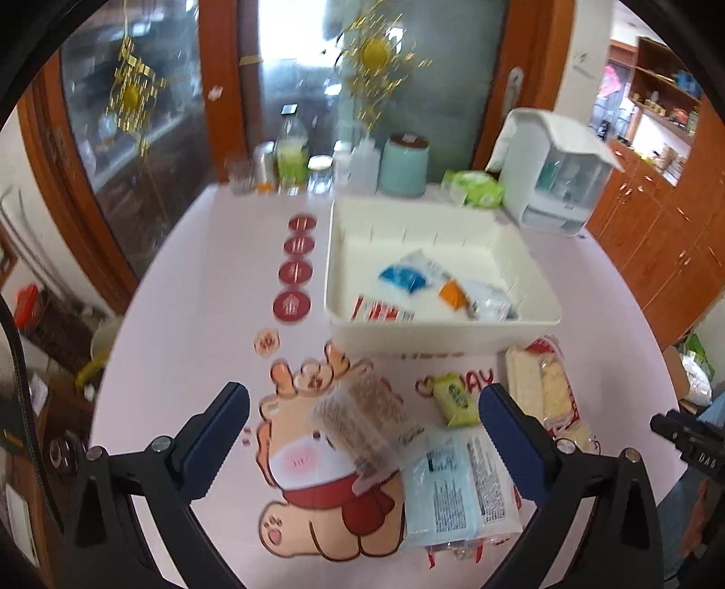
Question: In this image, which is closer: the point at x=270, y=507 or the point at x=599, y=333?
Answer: The point at x=270, y=507

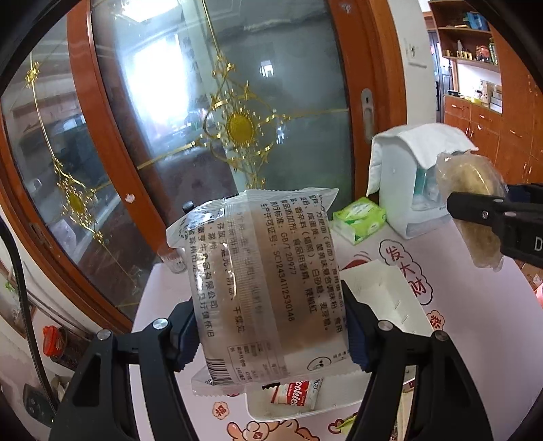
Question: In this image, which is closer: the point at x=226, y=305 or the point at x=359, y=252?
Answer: The point at x=226, y=305

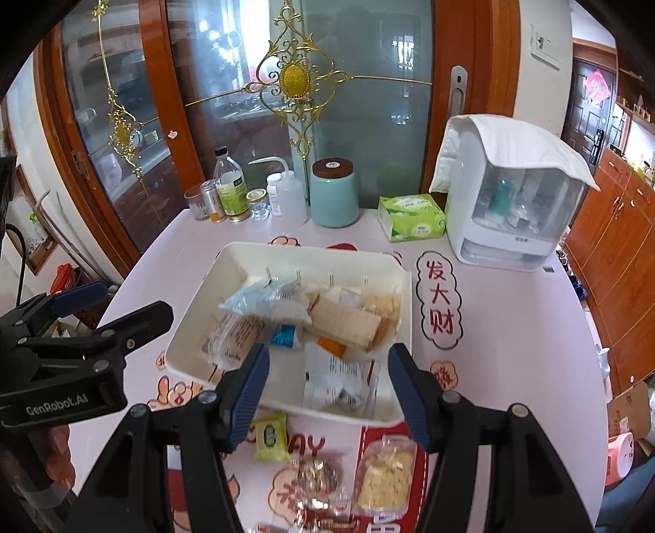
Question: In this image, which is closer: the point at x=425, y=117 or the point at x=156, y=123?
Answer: The point at x=425, y=117

